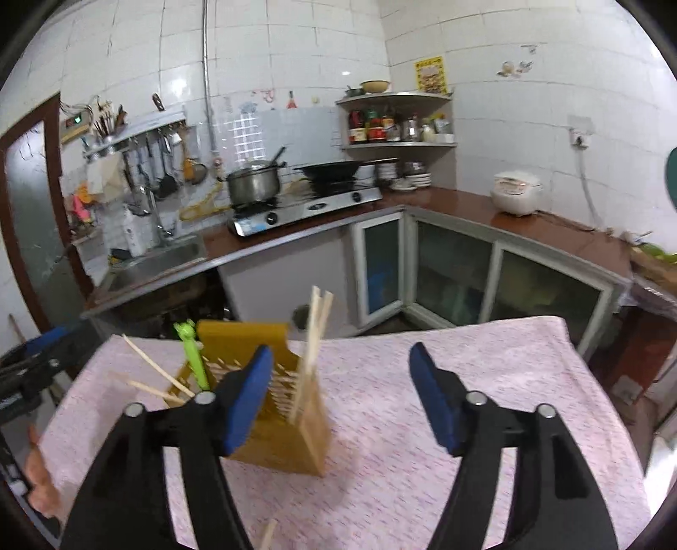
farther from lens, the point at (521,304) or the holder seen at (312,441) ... point at (521,304)
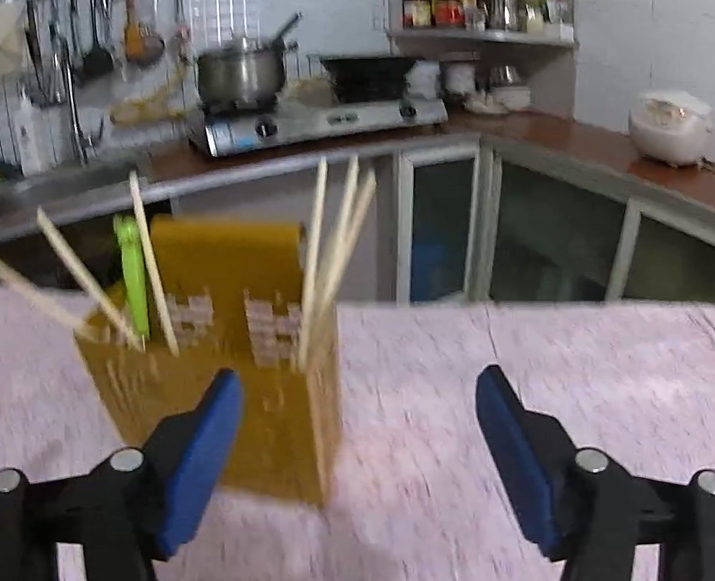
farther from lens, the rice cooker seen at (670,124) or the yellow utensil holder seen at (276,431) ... rice cooker
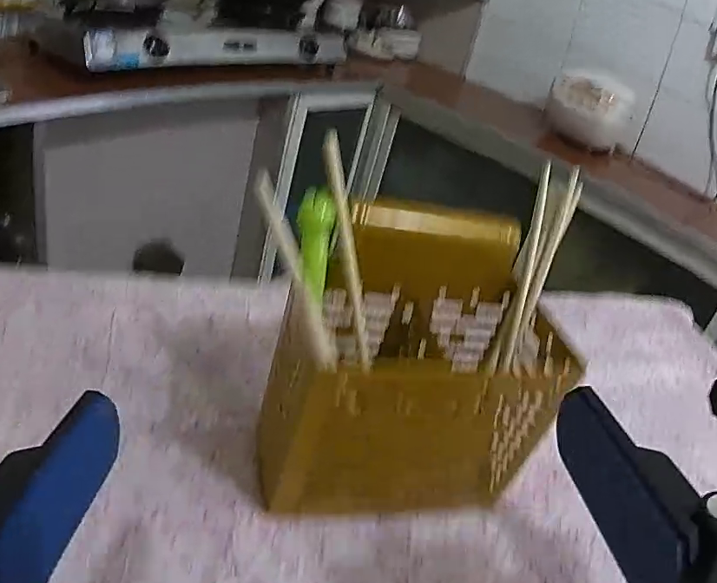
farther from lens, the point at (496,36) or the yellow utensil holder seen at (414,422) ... point at (496,36)
